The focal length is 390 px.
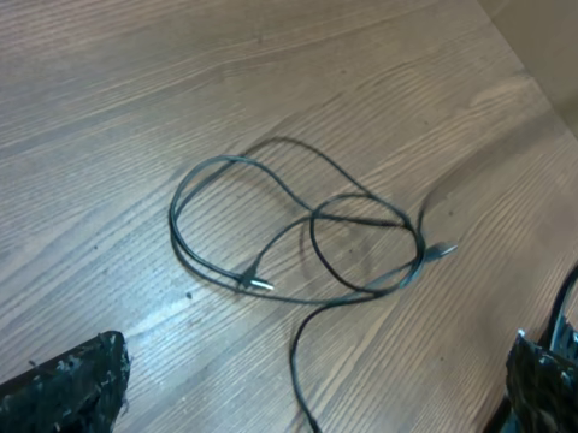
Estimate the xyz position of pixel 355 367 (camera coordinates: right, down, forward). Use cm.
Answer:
(7.9, 17.7, 45.2)

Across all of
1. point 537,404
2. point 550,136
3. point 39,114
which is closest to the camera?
point 537,404

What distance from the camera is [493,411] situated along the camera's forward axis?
50.1 cm

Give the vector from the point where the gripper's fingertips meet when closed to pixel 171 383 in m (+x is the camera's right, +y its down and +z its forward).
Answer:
(-0.119, 0.125, 0.288)

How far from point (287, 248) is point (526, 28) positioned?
727 millimetres

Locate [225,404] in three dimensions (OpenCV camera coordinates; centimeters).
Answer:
(-6.2, 18.7, 39.3)

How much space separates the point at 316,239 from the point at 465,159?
33.1 cm

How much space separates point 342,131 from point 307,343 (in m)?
0.29

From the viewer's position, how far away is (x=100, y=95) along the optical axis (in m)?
0.45

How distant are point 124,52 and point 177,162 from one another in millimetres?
149

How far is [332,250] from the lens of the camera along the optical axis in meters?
0.49

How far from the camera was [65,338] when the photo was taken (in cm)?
36.5

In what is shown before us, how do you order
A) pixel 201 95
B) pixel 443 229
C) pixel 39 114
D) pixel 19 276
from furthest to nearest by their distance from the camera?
pixel 443 229 → pixel 201 95 → pixel 39 114 → pixel 19 276

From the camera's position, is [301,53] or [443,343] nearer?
[443,343]

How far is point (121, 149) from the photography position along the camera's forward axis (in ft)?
1.43

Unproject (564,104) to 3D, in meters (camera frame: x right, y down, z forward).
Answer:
(0.589, -0.241, 0.782)

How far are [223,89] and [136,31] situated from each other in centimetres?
12.0

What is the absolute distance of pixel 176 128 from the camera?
0.47 metres

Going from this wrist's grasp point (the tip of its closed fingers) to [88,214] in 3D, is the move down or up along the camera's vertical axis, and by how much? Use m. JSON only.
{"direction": "up", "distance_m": 0.036}

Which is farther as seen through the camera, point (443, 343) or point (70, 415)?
point (443, 343)

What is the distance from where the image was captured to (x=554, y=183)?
28.22 inches

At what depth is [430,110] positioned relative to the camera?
2.118 ft

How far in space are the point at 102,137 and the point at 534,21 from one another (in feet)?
2.74

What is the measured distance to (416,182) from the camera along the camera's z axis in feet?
1.90

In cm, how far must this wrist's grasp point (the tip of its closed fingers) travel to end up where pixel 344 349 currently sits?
38.5

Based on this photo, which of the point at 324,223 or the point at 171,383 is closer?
the point at 171,383

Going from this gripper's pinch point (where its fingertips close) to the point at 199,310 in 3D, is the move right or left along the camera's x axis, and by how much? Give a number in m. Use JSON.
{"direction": "left", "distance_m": 0.099}
